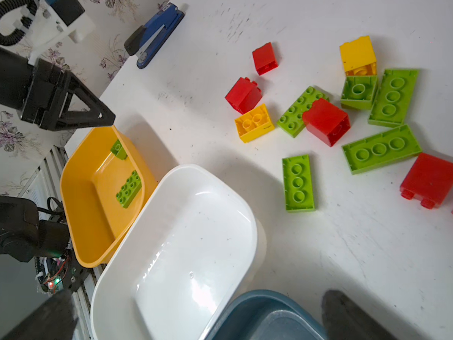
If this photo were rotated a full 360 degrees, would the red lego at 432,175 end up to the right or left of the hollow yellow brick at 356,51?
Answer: right
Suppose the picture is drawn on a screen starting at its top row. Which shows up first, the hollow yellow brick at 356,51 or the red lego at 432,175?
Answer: the hollow yellow brick
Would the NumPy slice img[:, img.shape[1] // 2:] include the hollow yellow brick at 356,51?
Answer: yes
